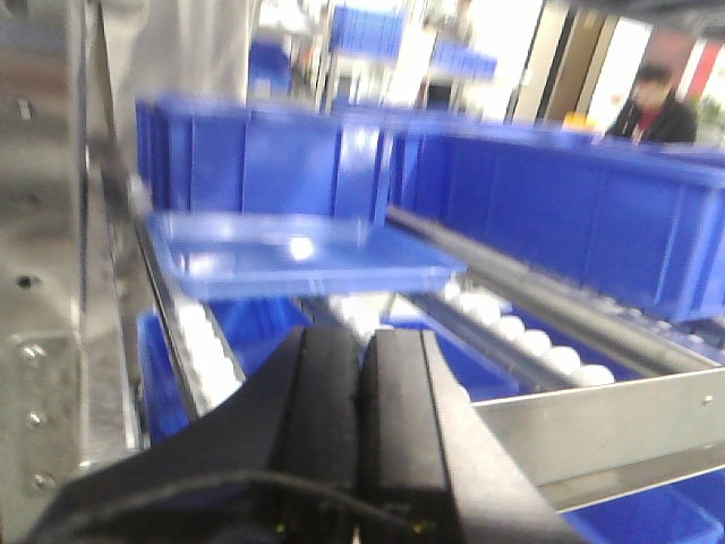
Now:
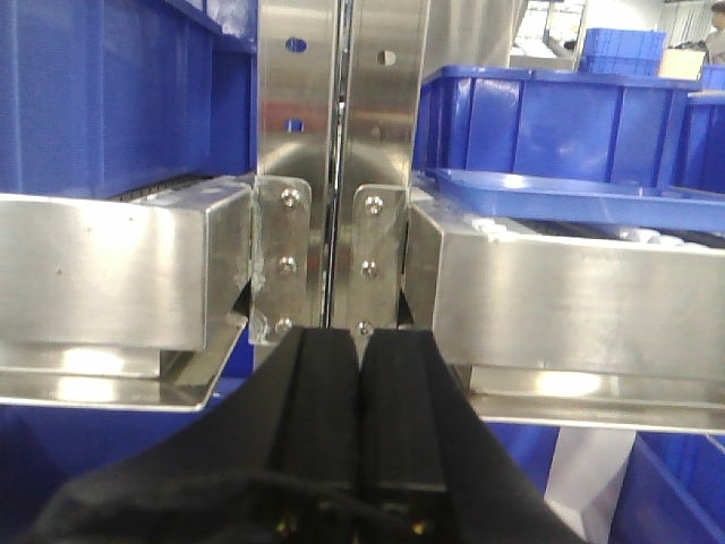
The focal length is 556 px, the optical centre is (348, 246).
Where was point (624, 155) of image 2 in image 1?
[345, 192]
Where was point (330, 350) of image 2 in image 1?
on the gripper
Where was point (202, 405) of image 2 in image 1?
out of view
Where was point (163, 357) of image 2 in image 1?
out of view
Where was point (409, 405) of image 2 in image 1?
on the gripper
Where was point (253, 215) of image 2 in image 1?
out of view
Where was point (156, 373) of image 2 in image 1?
out of view
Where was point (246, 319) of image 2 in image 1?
out of view
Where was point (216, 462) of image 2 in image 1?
on the gripper
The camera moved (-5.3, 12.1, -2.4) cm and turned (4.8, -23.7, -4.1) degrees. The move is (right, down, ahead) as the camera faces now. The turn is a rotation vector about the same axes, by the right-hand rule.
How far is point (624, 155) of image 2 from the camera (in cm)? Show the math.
In image 1: (345, 192)
Lens distortion: small
Without the rotation = (345, 192) rotated by (-4.8, 23.7, 4.1) degrees = (590, 245)
Shift in y = 245 - 155 = 90 px
Pixels from centre = 245 - 246 = -1 px
Depth = (focal length * move down - pixels from centre * move ahead) / shift = (556 * 12.1 - (-1) * (-2.4)) / 90 = (6727.6 - 2.4) / 90 = 6725.2 / 90 = 74.7 cm
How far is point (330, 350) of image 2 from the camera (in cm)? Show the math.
In image 1: it moves with the camera, so can't triangulate
Depth: about 10.5 cm
